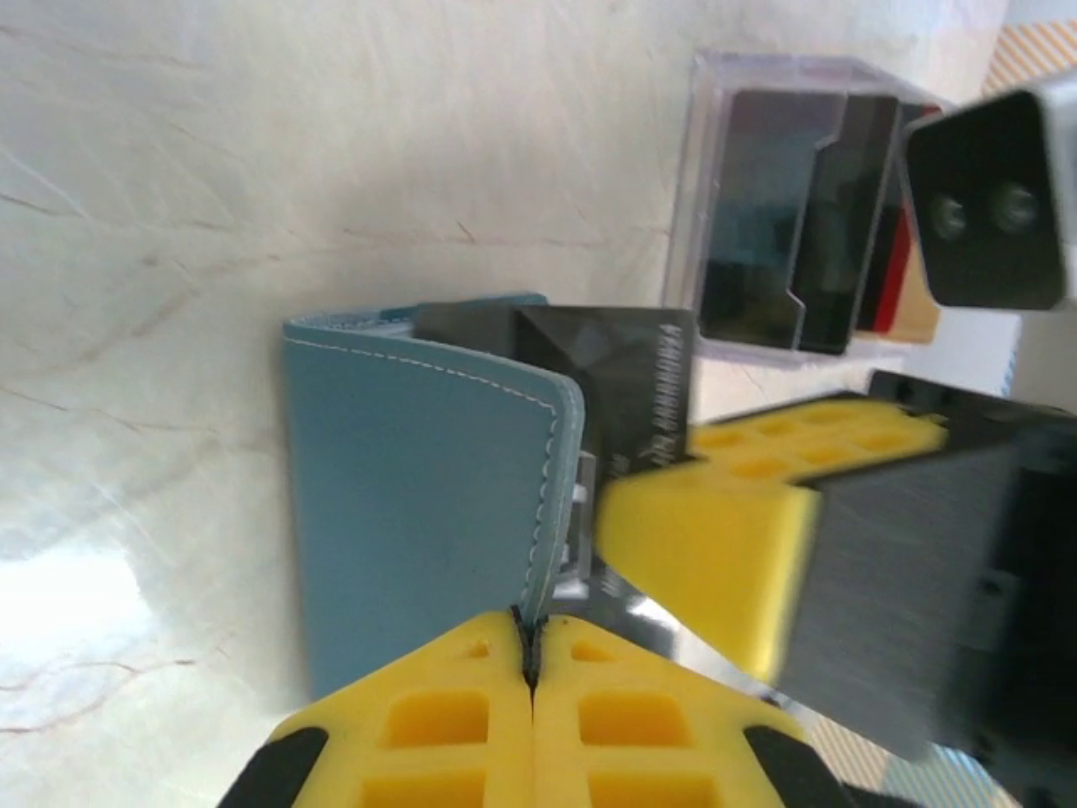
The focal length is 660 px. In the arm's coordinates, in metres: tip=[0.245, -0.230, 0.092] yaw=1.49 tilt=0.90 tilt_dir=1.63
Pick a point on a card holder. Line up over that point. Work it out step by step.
Card holder: at (421, 497)
Going straight down, the gripper lands at: (250, 500)
Gap right in the image ≈ 0.009 m
Gap up in the image ≈ 0.011 m
Image right, in the arm's axes = (cos(yaw), sin(yaw)) = (cos(1.49), sin(1.49)) = (0.081, 0.997)
Image up, in the arm's axes = (-sin(yaw), cos(yaw)) = (-0.997, 0.081)
Move = gap right · image right + gap up · image up = 0.009 · (0.081, 0.997) + 0.011 · (-0.997, 0.081) = (-0.010, 0.010) m
Goal = tip + move = (0.245, -0.230) + (-0.010, 0.010) = (0.235, -0.220) m
Distance to move = √((-0.010)² + 0.010²) = 0.014 m
Lined up to begin with (within 0.02 m)? 0.014 < 0.02, so yes
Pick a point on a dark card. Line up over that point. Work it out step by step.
Dark card: at (626, 386)
Going straight down, the gripper lands at: (250, 500)
Gap right in the image ≈ 0.044 m
Gap up in the image ≈ 0.026 m
Image right, in the arm's axes = (cos(yaw), sin(yaw)) = (cos(1.49), sin(1.49)) = (0.081, 0.997)
Image up, in the arm's axes = (-sin(yaw), cos(yaw)) = (-0.997, 0.081)
Move = gap right · image right + gap up · image up = 0.044 · (0.081, 0.997) + 0.026 · (-0.997, 0.081) = (-0.022, 0.046) m
Goal = tip + move = (0.245, -0.230) + (-0.022, 0.046) = (0.223, -0.184) m
Distance to move = √((-0.022)² + 0.046²) = 0.051 m
Lined up to begin with (within 0.02 m)? 0.051 ≥ 0.02, so no
